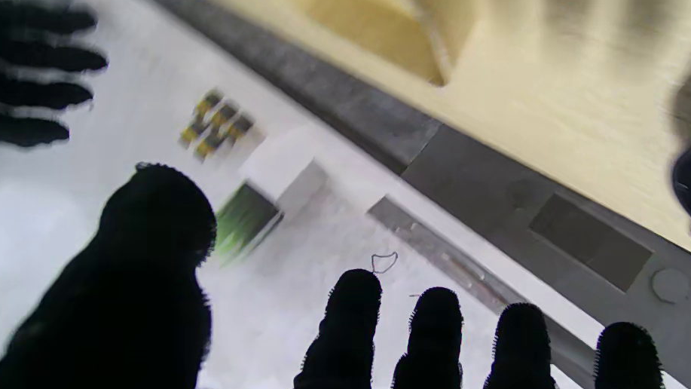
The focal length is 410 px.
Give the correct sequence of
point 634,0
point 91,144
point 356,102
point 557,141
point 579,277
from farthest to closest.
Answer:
point 91,144 → point 356,102 → point 579,277 → point 557,141 → point 634,0

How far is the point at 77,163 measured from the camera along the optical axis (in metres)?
0.761

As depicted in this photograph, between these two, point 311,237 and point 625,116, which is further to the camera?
point 311,237

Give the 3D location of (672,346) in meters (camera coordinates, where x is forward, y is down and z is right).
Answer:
(0.376, 0.151, 0.324)

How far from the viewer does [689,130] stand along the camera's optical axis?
0.199 metres

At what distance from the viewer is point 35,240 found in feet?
2.431

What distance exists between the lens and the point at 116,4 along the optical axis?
33.97 inches

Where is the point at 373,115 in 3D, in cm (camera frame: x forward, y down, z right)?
(56.0, -10.5, 3.9)

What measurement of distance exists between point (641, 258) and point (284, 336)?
40.9 centimetres

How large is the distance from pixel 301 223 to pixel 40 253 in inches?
19.57

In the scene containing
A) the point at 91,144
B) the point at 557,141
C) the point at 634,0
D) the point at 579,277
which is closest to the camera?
the point at 634,0

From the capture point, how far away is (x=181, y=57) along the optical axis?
2.439ft

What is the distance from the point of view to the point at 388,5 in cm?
30.1

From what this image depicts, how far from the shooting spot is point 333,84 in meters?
0.600

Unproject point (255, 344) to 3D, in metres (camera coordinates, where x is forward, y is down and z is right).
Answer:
(0.506, 0.185, -0.109)

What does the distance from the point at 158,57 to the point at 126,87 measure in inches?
3.11

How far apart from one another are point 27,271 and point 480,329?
742 mm

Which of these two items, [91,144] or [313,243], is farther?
[91,144]

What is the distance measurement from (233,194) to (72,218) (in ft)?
1.057

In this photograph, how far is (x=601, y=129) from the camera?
25.1 centimetres

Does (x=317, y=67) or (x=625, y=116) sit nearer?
(x=625, y=116)

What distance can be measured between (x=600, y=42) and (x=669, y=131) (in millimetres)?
71

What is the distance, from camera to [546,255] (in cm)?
43.8
